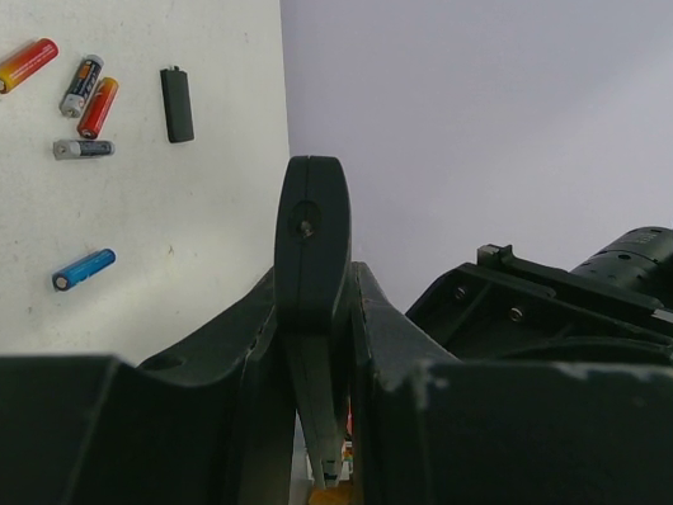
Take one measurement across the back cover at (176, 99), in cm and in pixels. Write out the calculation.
Physical span ≈ 5.9 cm
Edges: (173, 66), (181, 142)
Apparent span = √((181 - 173)² + (142 - 66)²) = 76 px
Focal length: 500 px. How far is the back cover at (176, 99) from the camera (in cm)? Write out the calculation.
Depth = focal length × physical span / apparent span = 500 × 5.9 / 76 = 38.8 cm
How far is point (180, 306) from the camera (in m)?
0.403
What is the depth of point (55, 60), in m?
0.264
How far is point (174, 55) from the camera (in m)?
0.405
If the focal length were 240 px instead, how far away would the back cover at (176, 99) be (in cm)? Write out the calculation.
Depth = focal length × physical span / apparent span = 240 × 5.9 / 76 = 18.6 cm
